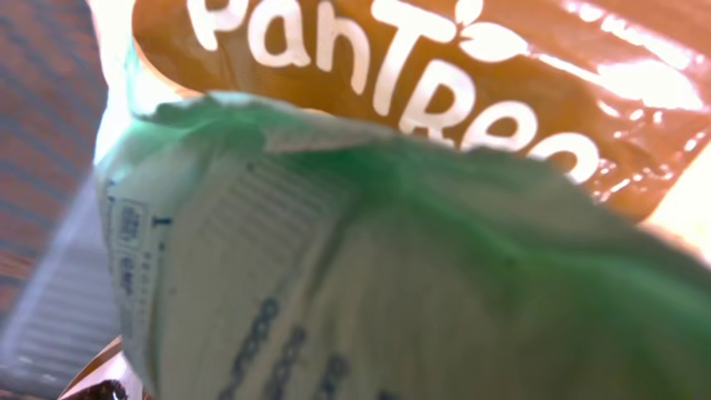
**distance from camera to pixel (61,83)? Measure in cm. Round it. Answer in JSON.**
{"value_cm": 42}

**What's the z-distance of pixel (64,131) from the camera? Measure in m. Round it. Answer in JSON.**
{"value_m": 0.45}

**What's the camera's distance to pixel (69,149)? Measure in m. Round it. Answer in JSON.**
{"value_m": 0.46}

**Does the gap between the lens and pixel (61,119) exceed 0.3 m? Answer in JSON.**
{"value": true}

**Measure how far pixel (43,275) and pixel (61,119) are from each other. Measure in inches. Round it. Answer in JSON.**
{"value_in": 7}

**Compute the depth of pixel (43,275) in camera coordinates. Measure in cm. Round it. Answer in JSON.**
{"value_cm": 42}

